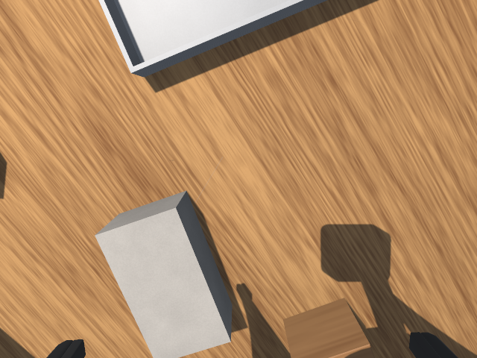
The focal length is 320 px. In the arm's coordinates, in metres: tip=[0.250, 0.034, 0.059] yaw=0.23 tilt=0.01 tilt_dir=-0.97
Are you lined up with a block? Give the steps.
Block: pixel (168, 277)
Going straight down, the gripper lands at: (241, 194)
Offset right in the image ≈ -0.041 m
Offset up in the image ≈ -0.036 m
Image right, in the arm's axes = (cos(yaw), sin(yaw)) = (cos(0.23), sin(0.23)) = (0.974, 0.228)
Image up, in the arm's axes = (-sin(yaw), cos(yaw)) = (-0.228, 0.974)
Move = offset right × image right + offset up × image up = -0.041 × (0.974, 0.228) + (-0.036) × (-0.228, 0.974) = (-0.032, -0.044) m
Goal = tip + move = (0.250, 0.034) + (-0.032, -0.044) = (0.218, -0.010) m
Length of the move = √((-0.032)² + (-0.044)²) = 0.054 m
Lined up (within 0.02 m)? 0.054 ≥ 0.02, so no
